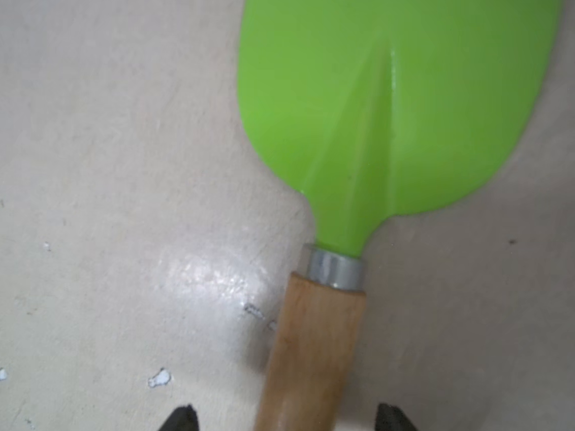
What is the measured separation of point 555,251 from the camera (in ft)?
0.298

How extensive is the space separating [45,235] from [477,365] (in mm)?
154

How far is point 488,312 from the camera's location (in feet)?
0.317

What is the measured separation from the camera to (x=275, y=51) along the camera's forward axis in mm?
94

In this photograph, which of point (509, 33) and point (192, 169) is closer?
point (509, 33)

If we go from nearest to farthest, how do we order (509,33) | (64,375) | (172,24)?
(509,33) → (172,24) → (64,375)

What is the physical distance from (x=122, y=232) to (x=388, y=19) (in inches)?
4.08

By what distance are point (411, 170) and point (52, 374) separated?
0.158 m

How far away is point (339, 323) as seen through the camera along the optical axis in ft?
0.283

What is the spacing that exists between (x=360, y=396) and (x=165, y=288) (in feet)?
0.246

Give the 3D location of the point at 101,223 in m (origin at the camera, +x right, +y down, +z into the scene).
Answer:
(-0.067, 0.003, 0.122)

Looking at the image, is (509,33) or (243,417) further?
(243,417)

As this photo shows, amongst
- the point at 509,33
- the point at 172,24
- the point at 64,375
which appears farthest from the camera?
the point at 64,375

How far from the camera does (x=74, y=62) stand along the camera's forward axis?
11.6 cm

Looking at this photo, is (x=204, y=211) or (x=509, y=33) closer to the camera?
(x=509, y=33)

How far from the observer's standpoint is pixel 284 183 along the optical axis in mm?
105

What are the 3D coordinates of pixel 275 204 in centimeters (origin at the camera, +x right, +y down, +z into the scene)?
(-0.4, -0.3, 10.7)

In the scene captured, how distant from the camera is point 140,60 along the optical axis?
11.0 centimetres

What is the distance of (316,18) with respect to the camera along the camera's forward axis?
0.091m

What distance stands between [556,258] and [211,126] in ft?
0.338

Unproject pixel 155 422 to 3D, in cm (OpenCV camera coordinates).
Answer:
(-5.2, 7.6, 13.0)

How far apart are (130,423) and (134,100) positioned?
0.116 meters

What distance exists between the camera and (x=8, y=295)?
13.8 centimetres
